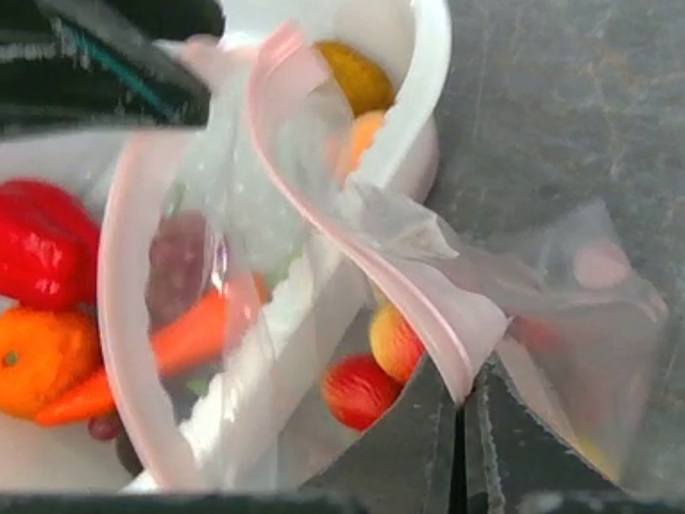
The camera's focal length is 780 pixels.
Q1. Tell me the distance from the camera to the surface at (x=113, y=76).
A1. Around 20.3 cm.

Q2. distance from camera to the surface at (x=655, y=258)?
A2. Around 44.3 cm.

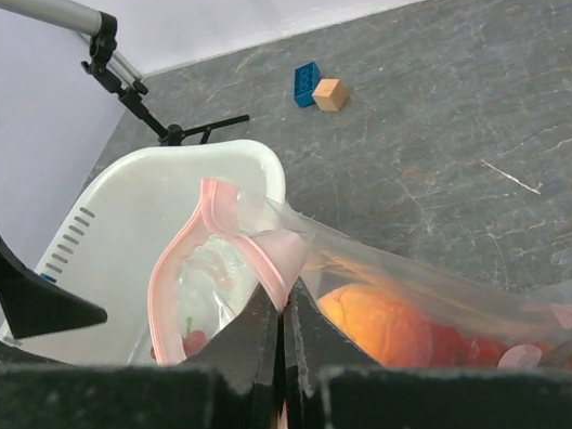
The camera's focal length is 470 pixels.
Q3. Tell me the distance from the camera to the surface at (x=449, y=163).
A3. Around 48.9 cm.

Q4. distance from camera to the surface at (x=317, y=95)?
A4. Around 61.2 cm.

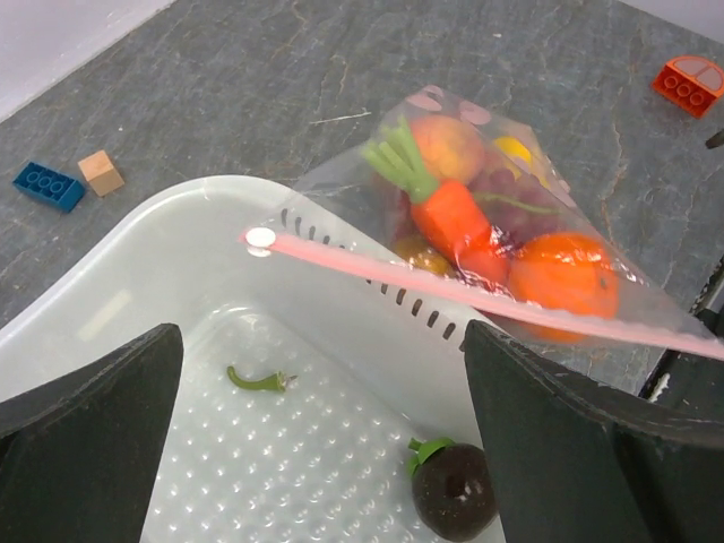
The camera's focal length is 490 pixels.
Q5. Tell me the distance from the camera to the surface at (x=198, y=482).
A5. Around 37.8 cm.

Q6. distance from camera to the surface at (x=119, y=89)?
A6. Around 56.7 cm.

